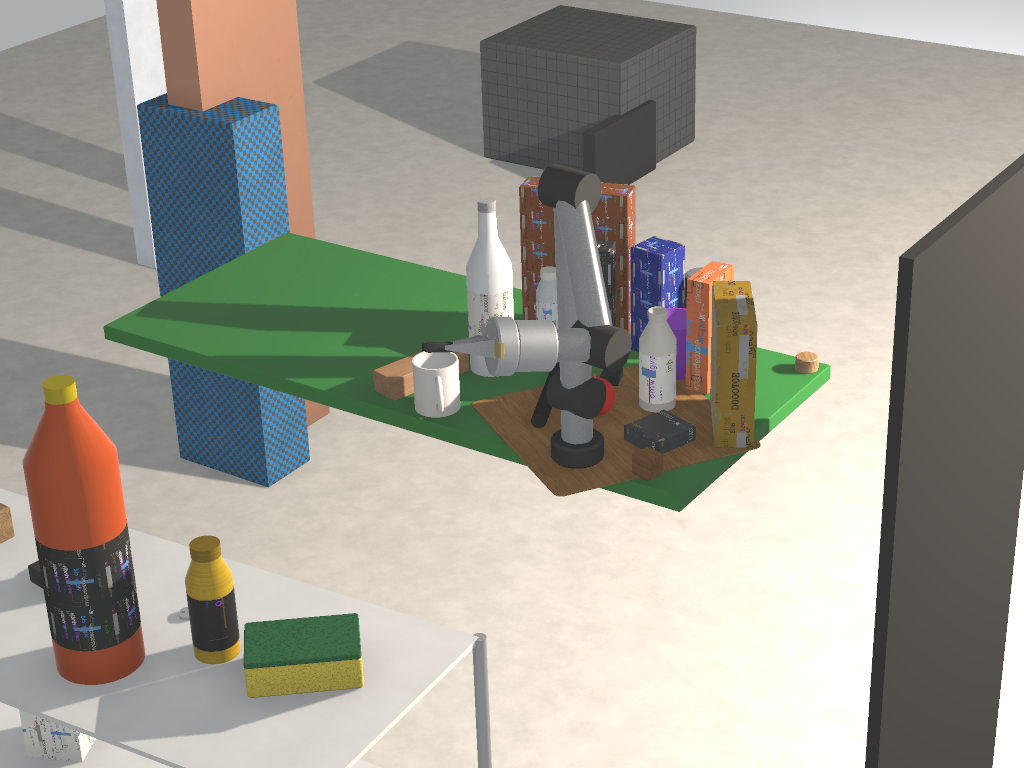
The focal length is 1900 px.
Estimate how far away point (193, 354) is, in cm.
329.5
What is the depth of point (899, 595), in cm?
267.9
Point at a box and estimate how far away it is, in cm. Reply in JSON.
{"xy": [733, 364], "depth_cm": 286.1}
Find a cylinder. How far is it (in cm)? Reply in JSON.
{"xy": [806, 362], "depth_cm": 313.8}
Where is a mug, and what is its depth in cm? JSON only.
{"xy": [436, 384], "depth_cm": 299.7}
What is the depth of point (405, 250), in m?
5.625
